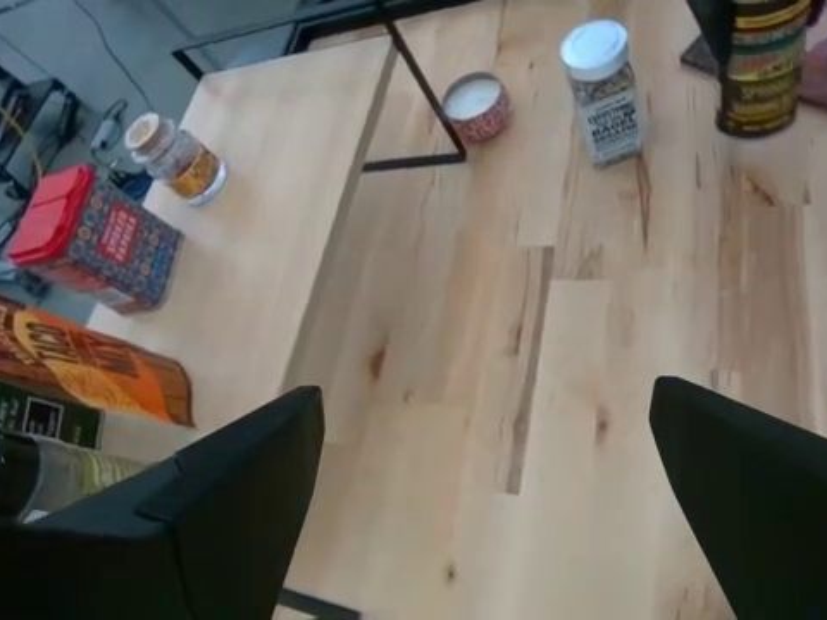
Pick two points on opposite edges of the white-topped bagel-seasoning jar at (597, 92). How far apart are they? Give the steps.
Real size ≈ 4.1 cm
Edges: (576, 99), (634, 83)
Size in the image = √((634 - 576)² + (99 - 83)²) = 60 px
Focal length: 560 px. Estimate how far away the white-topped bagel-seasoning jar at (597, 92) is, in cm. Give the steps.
Distance = focal length × real size / size in the image = 560 × 4.1 / 60 = 38.3 cm
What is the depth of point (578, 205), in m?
0.460
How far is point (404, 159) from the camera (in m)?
0.559
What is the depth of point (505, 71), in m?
0.558
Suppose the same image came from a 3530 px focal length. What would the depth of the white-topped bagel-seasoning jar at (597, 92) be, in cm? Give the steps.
Distance = focal length × real size / size in the image = 3530 × 4.1 / 60 = 241.2 cm
